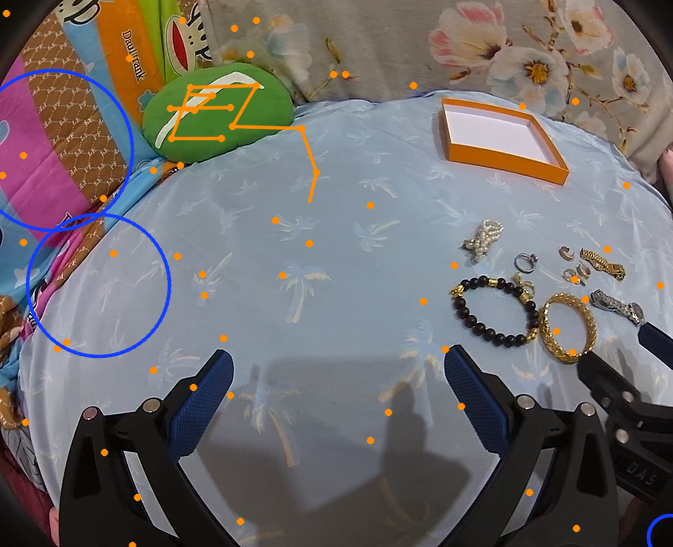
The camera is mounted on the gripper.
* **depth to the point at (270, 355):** 15.7 cm
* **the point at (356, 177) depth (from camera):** 30.3 cm
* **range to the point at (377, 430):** 11.9 cm
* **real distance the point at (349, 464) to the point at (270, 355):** 8.3 cm
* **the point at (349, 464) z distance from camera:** 10.8 cm
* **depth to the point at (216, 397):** 9.1 cm
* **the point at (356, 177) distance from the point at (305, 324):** 20.6 cm
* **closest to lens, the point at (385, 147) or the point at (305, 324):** The point at (305, 324)
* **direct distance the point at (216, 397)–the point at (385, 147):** 38.6 cm
